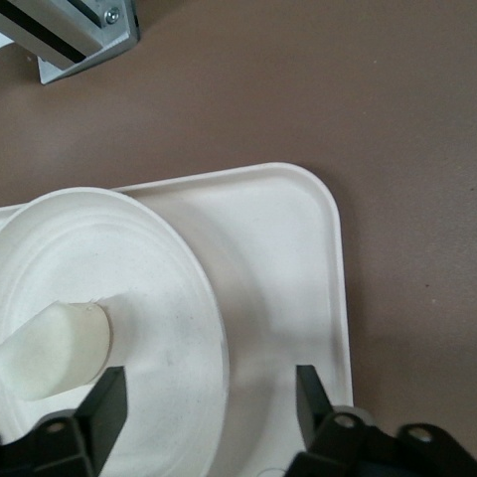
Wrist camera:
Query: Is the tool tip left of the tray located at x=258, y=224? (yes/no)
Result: Yes.
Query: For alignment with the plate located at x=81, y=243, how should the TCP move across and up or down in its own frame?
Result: Go 3.3 inches to the left and 1.9 inches up.
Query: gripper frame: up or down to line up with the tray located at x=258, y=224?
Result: In the end effector's frame, pointing straight at the tray located at x=258, y=224 requires the gripper to move up.
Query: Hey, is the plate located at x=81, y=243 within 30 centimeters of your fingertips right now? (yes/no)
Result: Yes.
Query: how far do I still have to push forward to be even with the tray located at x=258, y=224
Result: The tray located at x=258, y=224 is 2.0 inches ahead.
